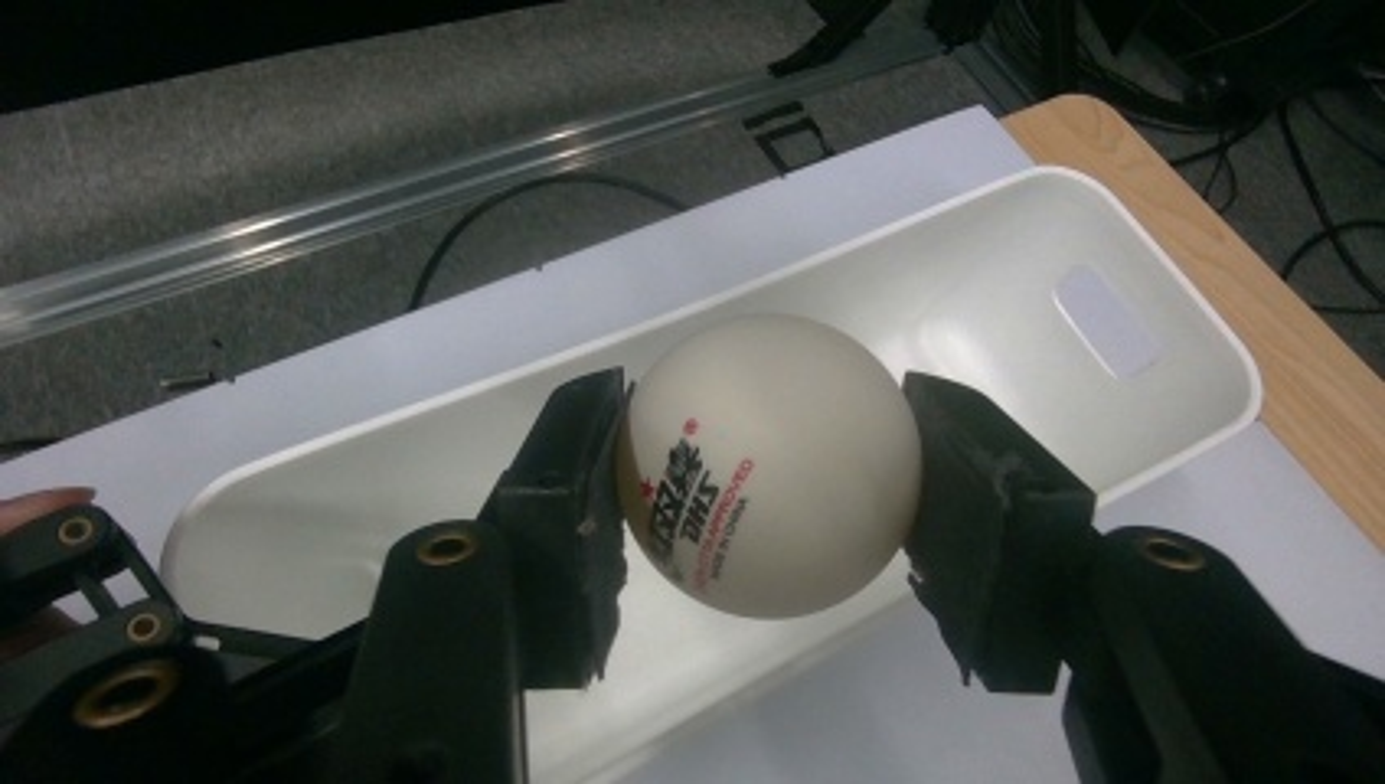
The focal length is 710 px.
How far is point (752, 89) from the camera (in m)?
1.246
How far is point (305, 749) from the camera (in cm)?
6.3
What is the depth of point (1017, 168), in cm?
35.5
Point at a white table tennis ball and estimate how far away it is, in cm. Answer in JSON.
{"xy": [772, 452], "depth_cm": 8.1}
